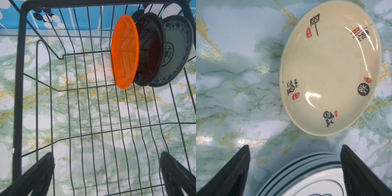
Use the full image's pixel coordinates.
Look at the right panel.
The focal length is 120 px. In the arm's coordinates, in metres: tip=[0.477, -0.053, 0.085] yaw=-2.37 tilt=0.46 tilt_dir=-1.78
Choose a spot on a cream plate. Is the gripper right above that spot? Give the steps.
Cream plate: at (329, 67)
Where the gripper would land: (272, 114)
Offset right in the image: about 0.083 m
Offset up in the image: about 0.052 m
Image right, in the arm's axes = (cos(yaw), sin(yaw)) = (cos(-2.37), sin(-2.37)) = (-0.717, -0.697)
Image up, in the arm's axes = (-sin(yaw), cos(yaw)) = (0.697, -0.717)
Move = offset right * image right + offset up * image up = 0.083 * (-0.717, -0.697) + 0.052 * (0.697, -0.717) = (-0.023, -0.095) m
Target = tip + move = (0.477, -0.053) + (-0.023, -0.095) = (0.454, -0.148) m
Distance to move = sqrt((-0.023)^2 + (-0.095)^2) = 0.098 m
Lined up (within 0.02 m)? 0.098 >= 0.02, so no
